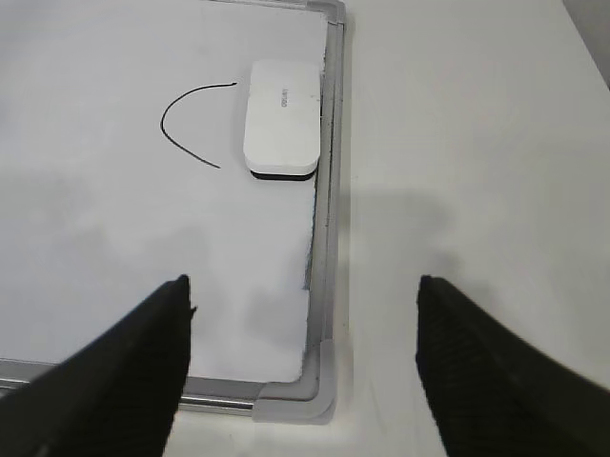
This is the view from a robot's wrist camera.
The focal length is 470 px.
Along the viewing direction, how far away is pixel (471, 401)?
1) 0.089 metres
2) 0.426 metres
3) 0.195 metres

1

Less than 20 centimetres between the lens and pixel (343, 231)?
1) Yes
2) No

2

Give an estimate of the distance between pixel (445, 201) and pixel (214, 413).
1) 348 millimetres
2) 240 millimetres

2

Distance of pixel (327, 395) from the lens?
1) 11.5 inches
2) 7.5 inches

1

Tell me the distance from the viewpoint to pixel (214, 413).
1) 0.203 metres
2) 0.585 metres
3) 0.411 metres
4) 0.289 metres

4

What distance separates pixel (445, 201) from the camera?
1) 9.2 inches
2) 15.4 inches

2

